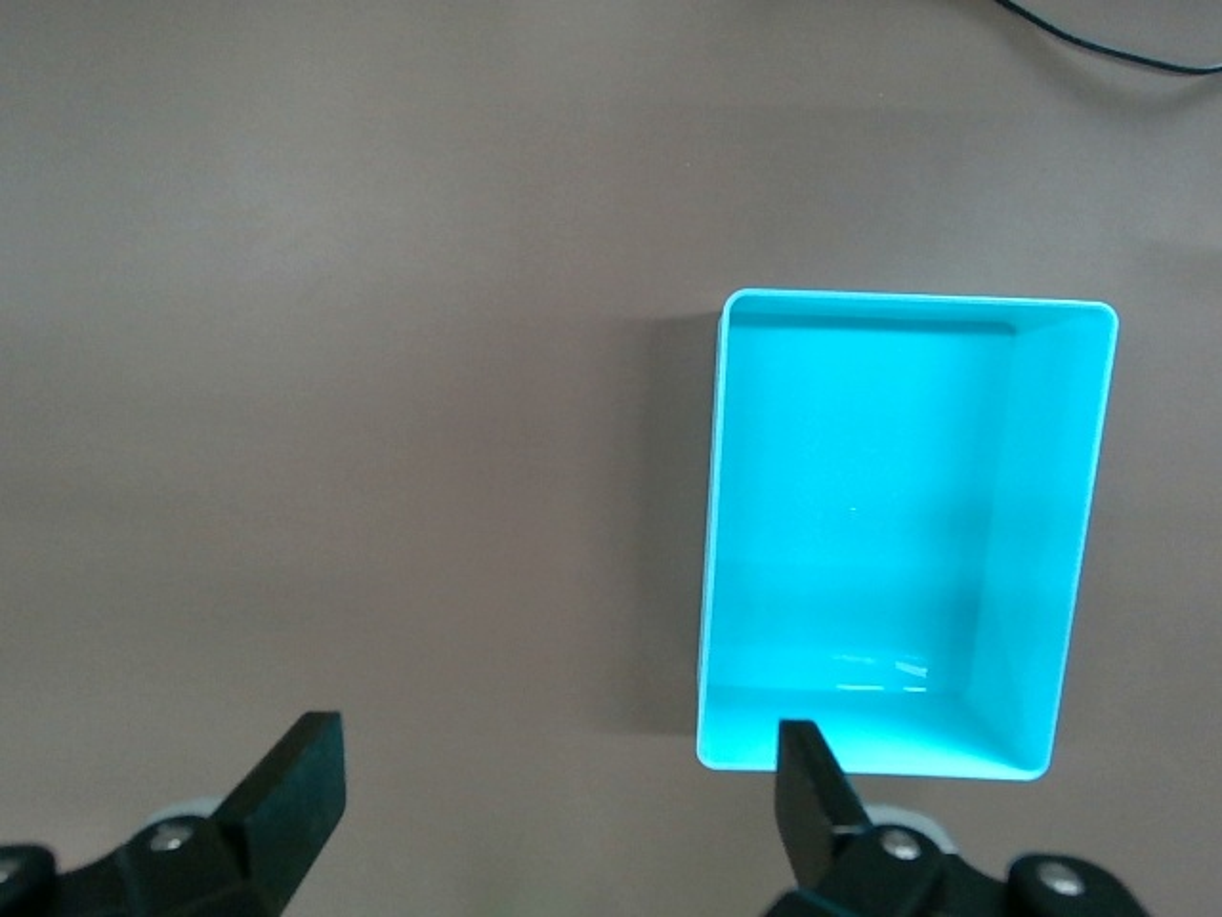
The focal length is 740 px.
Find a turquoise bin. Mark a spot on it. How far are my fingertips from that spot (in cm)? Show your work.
Where the fingertips would meet: pixel (566, 730), depth ≈ 16.4 cm
Turquoise bin: pixel (905, 440), depth ≈ 56.0 cm
Ahead = object depth - fingertip depth = 56.0 - 16.4 = 39.6 cm
Right of the fingertips ≈ 23.1 cm
Down from the fingertips ≈ -7.6 cm
Total distance = √(ahead² + right² + down²) = √(39.6² + 23.1² + (-7.6)²) = 46.5 cm
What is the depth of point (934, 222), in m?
0.530
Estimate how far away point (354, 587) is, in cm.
58.7
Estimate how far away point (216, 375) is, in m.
0.558
